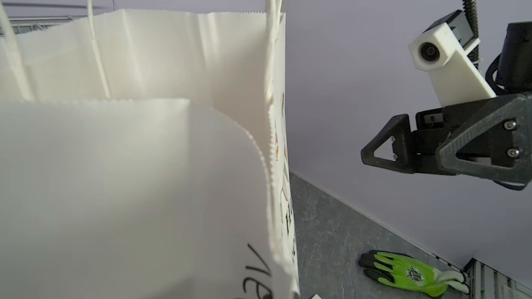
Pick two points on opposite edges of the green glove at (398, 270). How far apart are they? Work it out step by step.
Actual size ≈ 24.3 cm
Opposite edges: (359, 259), (468, 291)
Size in the image = √((468 - 359)² + (291 - 259)²) = 114 px
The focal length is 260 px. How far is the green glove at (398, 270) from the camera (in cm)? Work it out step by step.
Distance from the camera = focal length × actual size / size in the image = 260 × 24.3 / 114 = 55.4 cm
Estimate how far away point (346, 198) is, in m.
0.786
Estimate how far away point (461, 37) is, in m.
0.231
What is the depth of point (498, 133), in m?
0.194
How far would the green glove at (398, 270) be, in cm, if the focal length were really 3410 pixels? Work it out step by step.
Distance from the camera = focal length × actual size / size in the image = 3410 × 24.3 / 114 = 726.9 cm
